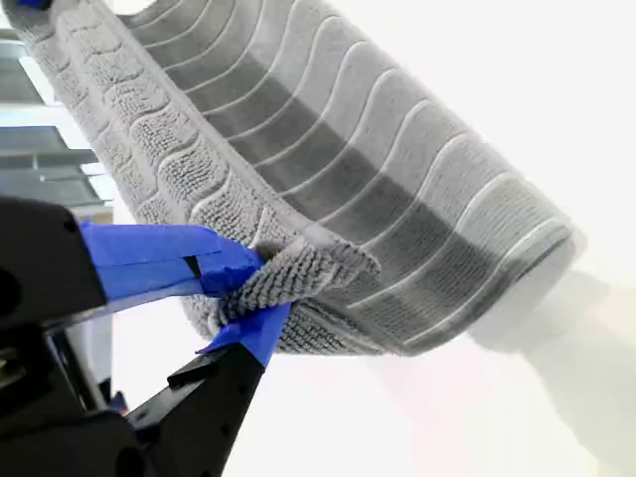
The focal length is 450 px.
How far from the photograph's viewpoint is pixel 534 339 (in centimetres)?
20.5

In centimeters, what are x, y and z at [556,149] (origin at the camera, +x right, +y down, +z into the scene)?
(9.5, -3.6, 18.3)

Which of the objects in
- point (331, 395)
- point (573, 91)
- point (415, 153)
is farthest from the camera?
point (331, 395)

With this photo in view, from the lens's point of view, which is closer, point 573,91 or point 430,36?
point 573,91

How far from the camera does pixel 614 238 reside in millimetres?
174

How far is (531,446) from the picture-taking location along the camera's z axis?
0.695 ft

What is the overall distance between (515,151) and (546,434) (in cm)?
12.9

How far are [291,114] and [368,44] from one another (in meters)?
0.06

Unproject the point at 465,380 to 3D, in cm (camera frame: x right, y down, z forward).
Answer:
(7.4, 7.4, 23.3)

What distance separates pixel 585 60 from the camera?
0.556ft

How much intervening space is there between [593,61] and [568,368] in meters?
0.13

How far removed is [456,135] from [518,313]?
0.09 metres

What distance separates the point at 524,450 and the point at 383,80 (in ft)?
0.63

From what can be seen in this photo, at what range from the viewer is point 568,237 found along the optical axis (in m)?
0.18

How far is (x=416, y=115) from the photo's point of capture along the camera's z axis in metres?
0.21

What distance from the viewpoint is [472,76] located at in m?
0.20

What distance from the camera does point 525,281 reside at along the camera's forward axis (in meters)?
0.20

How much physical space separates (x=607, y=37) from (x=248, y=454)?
0.41 metres

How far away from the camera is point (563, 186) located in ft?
0.60

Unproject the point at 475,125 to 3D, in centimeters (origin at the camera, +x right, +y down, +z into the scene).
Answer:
(7.0, -5.1, 20.4)

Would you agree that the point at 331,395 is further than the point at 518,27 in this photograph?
Yes

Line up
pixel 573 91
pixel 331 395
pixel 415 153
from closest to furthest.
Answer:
pixel 573 91
pixel 415 153
pixel 331 395
